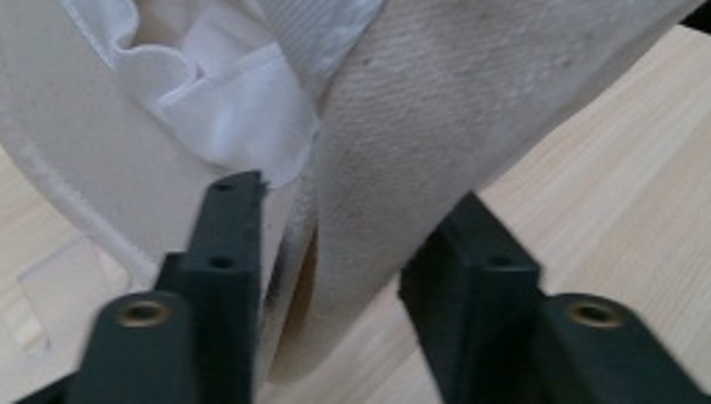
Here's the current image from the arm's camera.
<question>Which has the larger distance to the camera, pixel column 604, row 153 or pixel column 515, row 261?</question>
<answer>pixel column 604, row 153</answer>
<question>Does pixel column 291, row 347 lie beyond 0.2 m of the camera? Write 1 for yes and 0 for no.</question>
<answer>0</answer>
<question>what is distance of pixel column 676, row 380 to the camera
Use metres.</question>
<answer>0.068 m</answer>
<question>Tell me the distance from the camera to pixel column 551, row 76. Use metres.</question>
<answer>0.084 m</answer>
<question>What's the camera's distance to pixel column 452, row 291? Use metres.</question>
<answer>0.089 m</answer>
